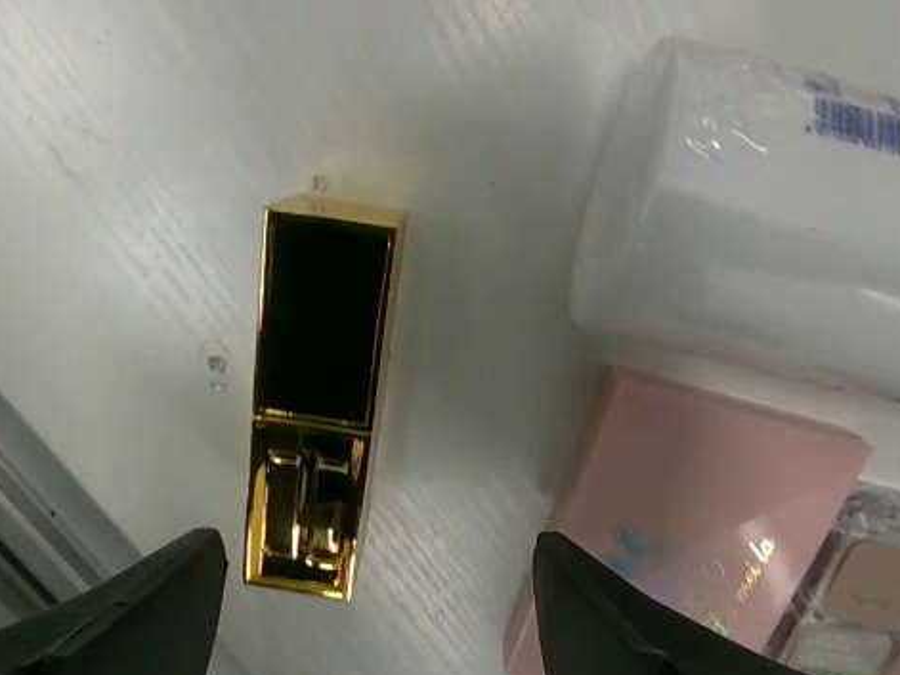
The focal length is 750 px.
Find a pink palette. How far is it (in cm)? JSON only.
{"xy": [723, 545], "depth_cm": 15.3}
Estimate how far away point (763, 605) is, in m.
0.158
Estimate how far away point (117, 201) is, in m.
0.144
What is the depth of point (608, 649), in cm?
9.6
